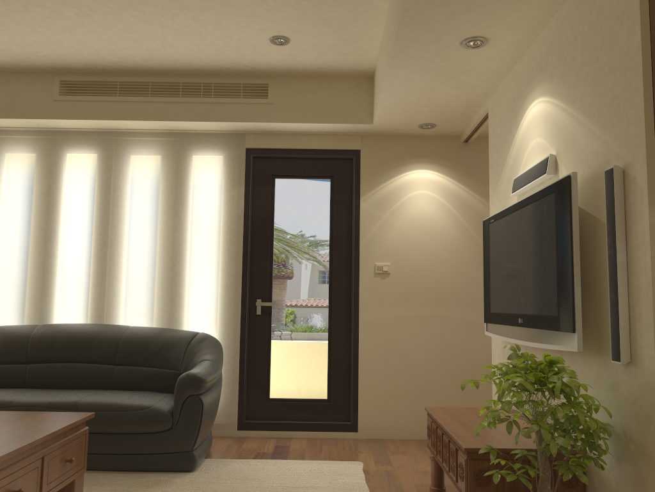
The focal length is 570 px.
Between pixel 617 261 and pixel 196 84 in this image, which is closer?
pixel 617 261

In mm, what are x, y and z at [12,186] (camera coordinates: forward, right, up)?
(4935, -2741, 515)

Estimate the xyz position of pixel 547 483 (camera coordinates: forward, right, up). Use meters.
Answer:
(2.21, 0.86, -0.92)

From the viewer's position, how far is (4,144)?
498 centimetres

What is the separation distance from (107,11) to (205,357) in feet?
8.29

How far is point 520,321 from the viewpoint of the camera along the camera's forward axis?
9.91 feet

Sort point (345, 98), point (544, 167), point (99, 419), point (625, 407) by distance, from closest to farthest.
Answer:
point (625, 407) → point (544, 167) → point (99, 419) → point (345, 98)

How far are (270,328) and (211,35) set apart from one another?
2378mm

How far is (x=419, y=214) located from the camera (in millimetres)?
4936

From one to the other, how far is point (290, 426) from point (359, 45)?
10.1ft

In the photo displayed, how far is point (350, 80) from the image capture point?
187 inches

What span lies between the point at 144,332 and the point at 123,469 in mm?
1104

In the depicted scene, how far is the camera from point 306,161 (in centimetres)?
500

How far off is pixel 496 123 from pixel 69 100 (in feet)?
11.2

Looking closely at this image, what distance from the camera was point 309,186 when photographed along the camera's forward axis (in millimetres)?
5017

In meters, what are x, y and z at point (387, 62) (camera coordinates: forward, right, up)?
(3.62, 0.38, 1.17)

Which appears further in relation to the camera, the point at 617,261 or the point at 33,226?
the point at 33,226

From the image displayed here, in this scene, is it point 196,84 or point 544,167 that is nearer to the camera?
point 544,167

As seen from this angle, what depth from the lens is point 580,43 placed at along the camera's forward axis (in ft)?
8.56

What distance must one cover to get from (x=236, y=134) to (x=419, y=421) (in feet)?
9.56

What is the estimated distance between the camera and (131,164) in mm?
4958

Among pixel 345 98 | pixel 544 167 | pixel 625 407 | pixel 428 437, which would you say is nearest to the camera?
pixel 625 407

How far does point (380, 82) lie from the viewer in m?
4.10
